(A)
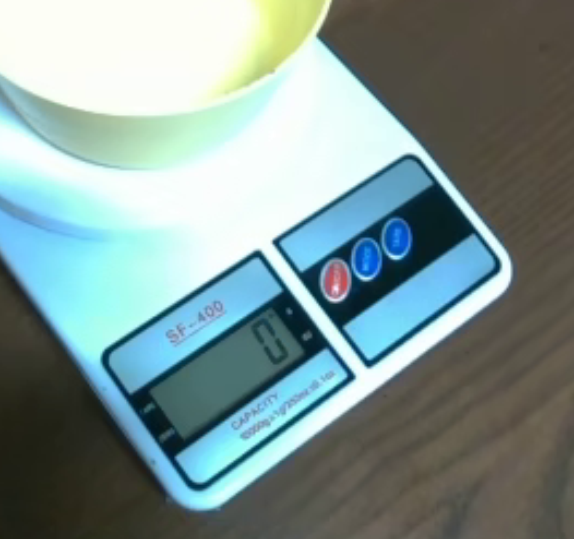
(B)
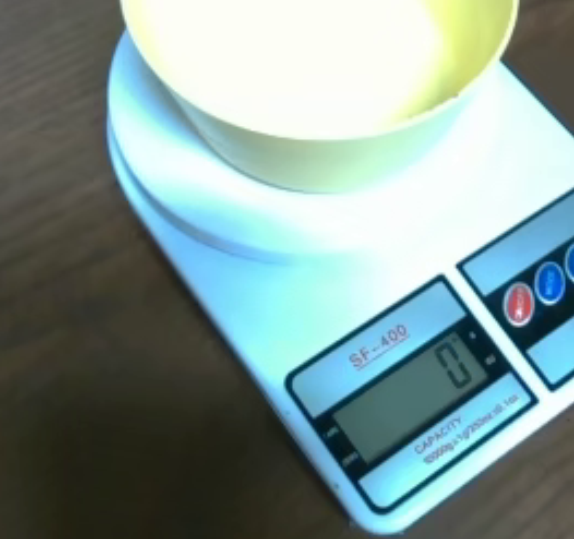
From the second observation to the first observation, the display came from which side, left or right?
Right
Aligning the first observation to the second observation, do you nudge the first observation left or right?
Right
